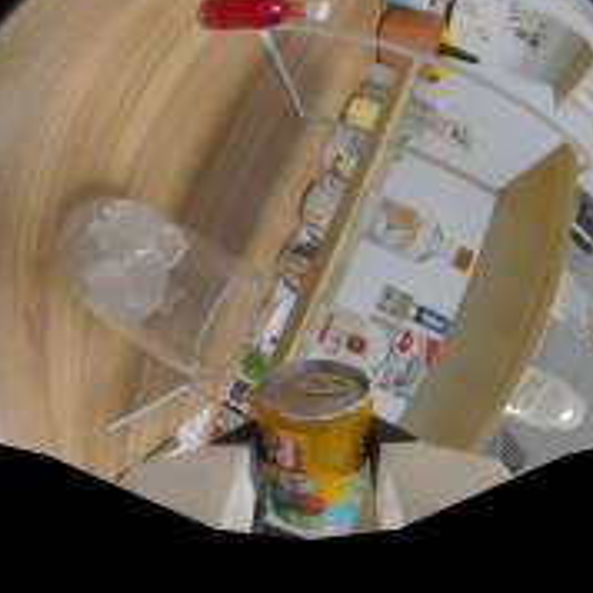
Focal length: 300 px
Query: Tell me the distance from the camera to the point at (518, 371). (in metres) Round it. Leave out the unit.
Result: 0.16
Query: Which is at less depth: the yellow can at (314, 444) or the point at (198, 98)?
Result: yellow can at (314, 444)
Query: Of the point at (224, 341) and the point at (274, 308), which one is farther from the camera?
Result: point at (274, 308)
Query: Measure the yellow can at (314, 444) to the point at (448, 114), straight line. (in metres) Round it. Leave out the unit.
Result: 1.59
